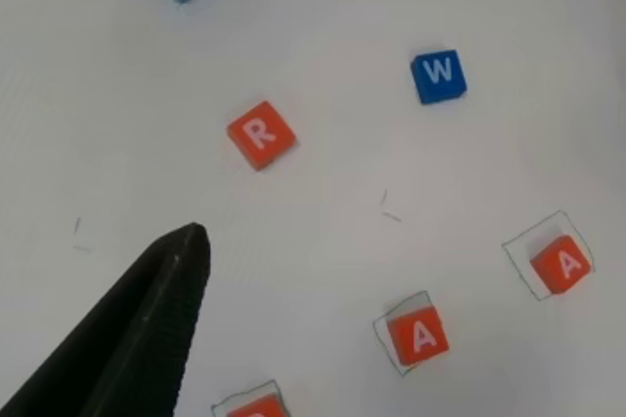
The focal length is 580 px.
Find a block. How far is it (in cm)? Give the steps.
Location: (263, 134)
Opposite edges: (246, 114), (277, 156)
Span in the image = √((277 - 246)² + (156 - 114)²) = 52 px
Actual span ≈ 3.0 cm
Distance from the camera = focal length · actual span / span in the image = 580 · 3.0 / 52 = 33.5 cm
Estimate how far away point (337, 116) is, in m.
0.377
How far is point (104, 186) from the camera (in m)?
0.334
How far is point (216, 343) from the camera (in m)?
0.340
